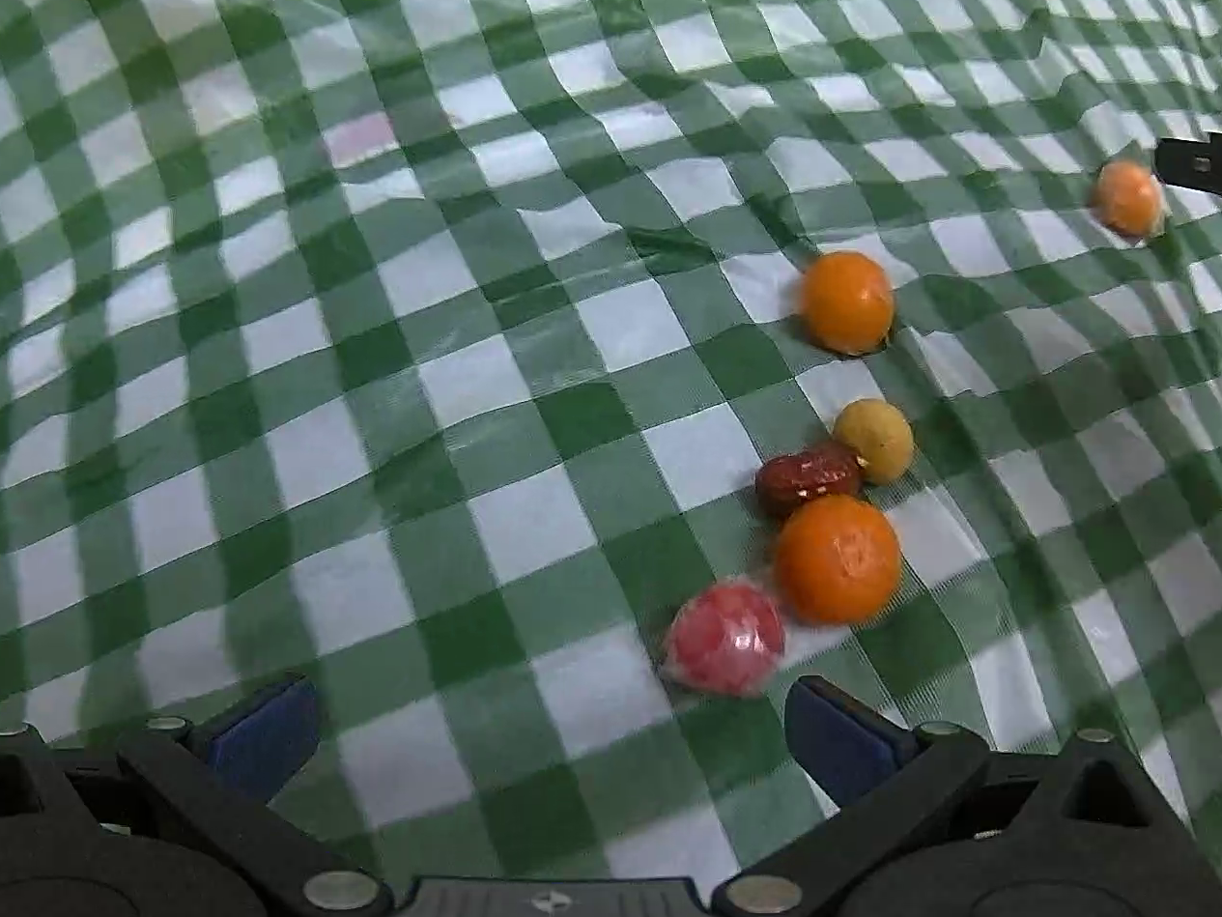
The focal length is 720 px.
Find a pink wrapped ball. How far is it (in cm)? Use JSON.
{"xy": [722, 650], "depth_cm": 18.1}
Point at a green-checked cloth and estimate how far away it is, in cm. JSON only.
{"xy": [406, 404], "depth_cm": 24.4}
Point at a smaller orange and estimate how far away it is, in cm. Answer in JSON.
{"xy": [847, 300], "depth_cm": 23.1}
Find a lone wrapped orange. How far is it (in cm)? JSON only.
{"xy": [1127, 196], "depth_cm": 25.7}
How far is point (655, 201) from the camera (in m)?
0.275
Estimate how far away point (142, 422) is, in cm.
24.8
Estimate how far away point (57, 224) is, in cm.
29.1
